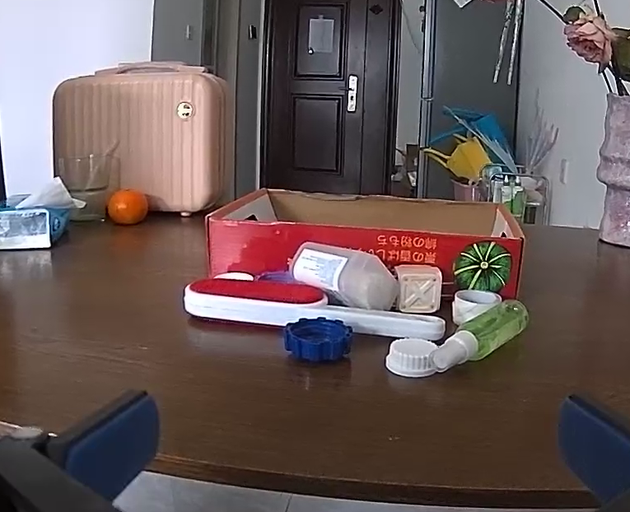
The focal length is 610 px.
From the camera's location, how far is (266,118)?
5302 mm

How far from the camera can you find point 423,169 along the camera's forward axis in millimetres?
3523

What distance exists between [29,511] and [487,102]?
3.554m

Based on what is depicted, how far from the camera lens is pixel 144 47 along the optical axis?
10.059 ft

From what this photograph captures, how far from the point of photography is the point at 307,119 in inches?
207.18

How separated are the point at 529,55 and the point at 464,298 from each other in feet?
9.219

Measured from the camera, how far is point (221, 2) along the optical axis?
4336 millimetres

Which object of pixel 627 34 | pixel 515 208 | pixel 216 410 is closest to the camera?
pixel 216 410

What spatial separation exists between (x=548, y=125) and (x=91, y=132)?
83.52 inches

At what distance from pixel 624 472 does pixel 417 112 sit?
17.095 feet

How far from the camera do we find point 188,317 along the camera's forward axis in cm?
56.0

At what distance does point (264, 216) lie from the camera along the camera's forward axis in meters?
0.809

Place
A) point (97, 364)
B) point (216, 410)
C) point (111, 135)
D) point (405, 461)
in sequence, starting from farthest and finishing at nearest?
point (111, 135), point (97, 364), point (216, 410), point (405, 461)

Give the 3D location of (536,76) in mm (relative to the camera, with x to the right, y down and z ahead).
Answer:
(1089, -893, 2810)

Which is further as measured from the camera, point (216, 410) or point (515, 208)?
point (515, 208)

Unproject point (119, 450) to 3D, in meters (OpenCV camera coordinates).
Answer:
(-0.037, 0.037, 0.108)

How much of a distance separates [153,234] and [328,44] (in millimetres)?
4569

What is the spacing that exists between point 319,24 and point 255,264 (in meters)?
4.832

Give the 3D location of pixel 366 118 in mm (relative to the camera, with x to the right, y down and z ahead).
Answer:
(439, -1188, 5180)

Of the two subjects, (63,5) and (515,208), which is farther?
(63,5)

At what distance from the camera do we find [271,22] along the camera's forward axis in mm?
5092

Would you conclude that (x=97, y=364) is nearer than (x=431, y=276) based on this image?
Yes

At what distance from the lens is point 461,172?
120.28 inches
